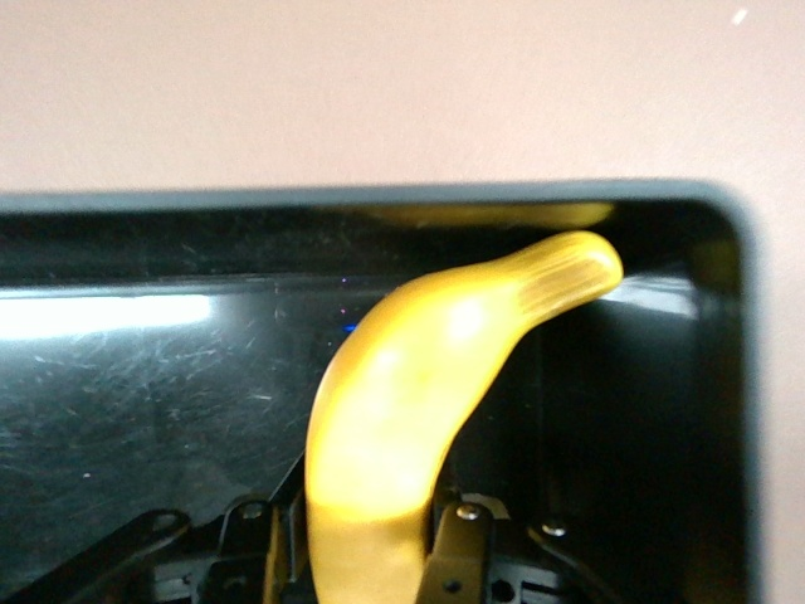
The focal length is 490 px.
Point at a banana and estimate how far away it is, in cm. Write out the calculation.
Location: (411, 371)
Endpoints: (313, 573), (519, 252)
Size in pixels = sqrt((519 - 313)**2 + (573 - 252)**2) = 381 px
True size ~ 9.4 cm
Depth = focal length * true size / size in pixels = 490 * 9.4 / 381 = 12.1 cm
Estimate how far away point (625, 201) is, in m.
0.098
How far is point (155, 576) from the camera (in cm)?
10.0
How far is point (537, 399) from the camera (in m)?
0.190
